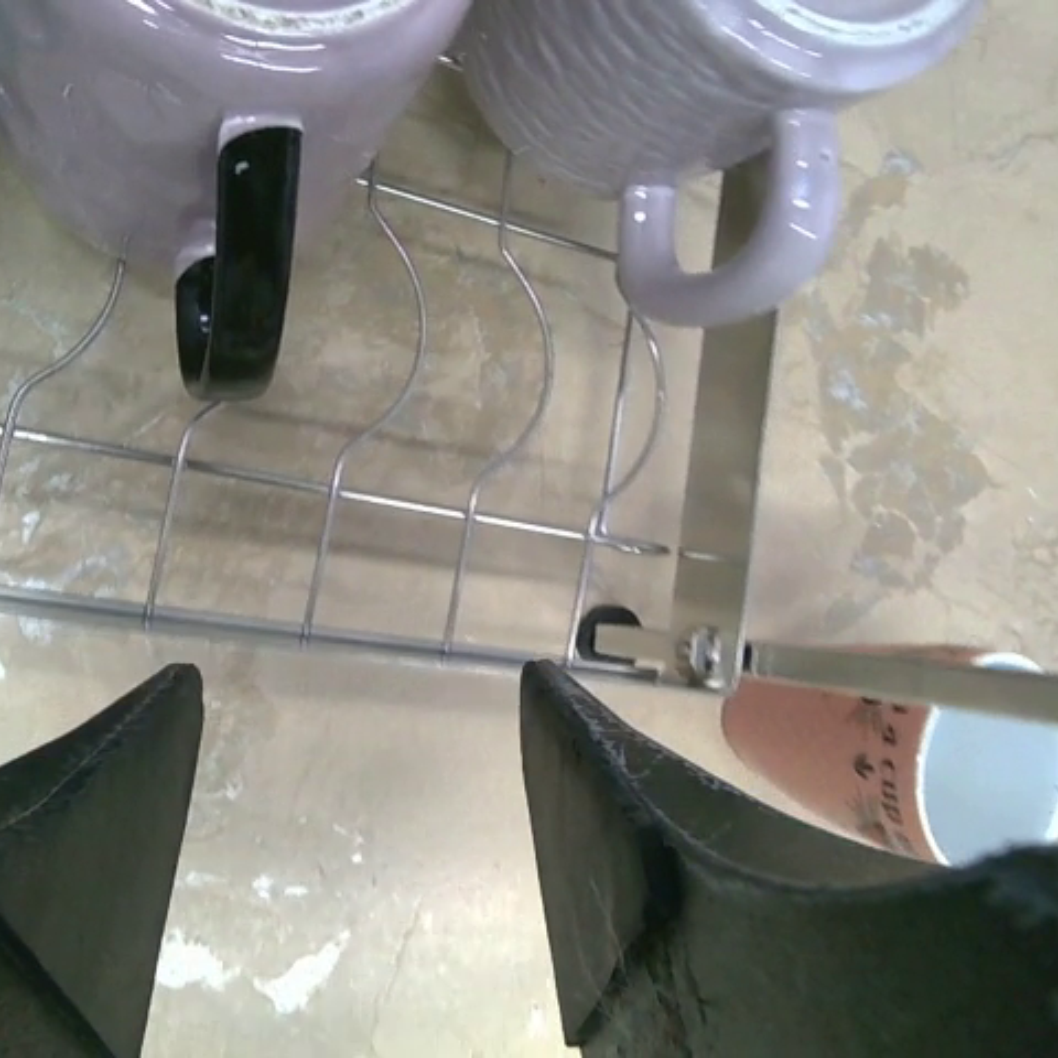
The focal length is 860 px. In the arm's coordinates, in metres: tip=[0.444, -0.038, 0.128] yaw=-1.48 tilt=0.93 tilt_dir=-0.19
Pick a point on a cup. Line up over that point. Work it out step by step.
Cup: pixel (977, 781)
Where the gripper would land: (243, 638)
Gap right in the picture ≈ 0.219 m
Gap up in the picture ≈ -0.046 m
Picture right, in the arm's axes = (cos(yaw), sin(yaw)) = (cos(-1.48), sin(-1.48)) = (0.091, -0.996)
Picture up, in the arm's axes = (-sin(yaw), cos(yaw)) = (0.996, 0.091)
Move = gap right · picture right + gap up · picture up = 0.219 · (0.091, -0.996) + (-0.046) · (0.996, 0.091) = (-0.026, -0.222) m
New position = tip + move = (0.444, -0.038) + (-0.026, -0.222) = (0.418, -0.260) m
Length of the move = √((-0.026)² + (-0.222)²) = 0.224 m
Lined up before the move (within 0.02 m)? 0.224 ≥ 0.02, so no
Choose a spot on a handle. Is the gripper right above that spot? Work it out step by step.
Handle: pixel (232, 292)
Where the gripper would land: (243, 638)
Gap right in the picture ≈ -0.022 m
Gap up in the picture ≈ 0.067 m
Picture right, in the arm's axes = (cos(yaw), sin(yaw)) = (cos(-1.48), sin(-1.48)) = (0.091, -0.996)
Picture up, in the arm's axes = (-sin(yaw), cos(yaw)) = (0.996, 0.091)
Move = gap right · picture right + gap up · picture up = -0.022 · (0.091, -0.996) + 0.067 · (0.996, 0.091) = (0.065, 0.028) m
New position = tip + move = (0.444, -0.038) + (0.065, 0.028) = (0.509, -0.010) m
Length of the move = √(0.065² + 0.028²) = 0.071 m
Lined up (within 0.02 m)? 0.071 ≥ 0.02, so no
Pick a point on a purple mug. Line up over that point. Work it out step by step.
Purple mug: pixel (192, 133)
Where the gripper would land: (243, 638)
Gap right in the picture ≈ -0.031 m
Gap up in the picture ≈ 0.088 m
Picture right, in the arm's axes = (cos(yaw), sin(yaw)) = (cos(-1.48), sin(-1.48)) = (0.091, -0.996)
Picture up, in the arm's axes = (-sin(yaw), cos(yaw)) = (0.996, 0.091)
Move = gap right · picture right + gap up · picture up = -0.031 · (0.091, -0.996) + 0.088 · (0.996, 0.091) = (0.085, 0.039) m
New position = tip + move = (0.444, -0.038) + (0.085, 0.039) = (0.529, 0.001) m
Length of the move = √(0.085² + 0.039²) = 0.094 m
Lined up before the move (within 0.02 m)? 0.094 ≥ 0.02, so no
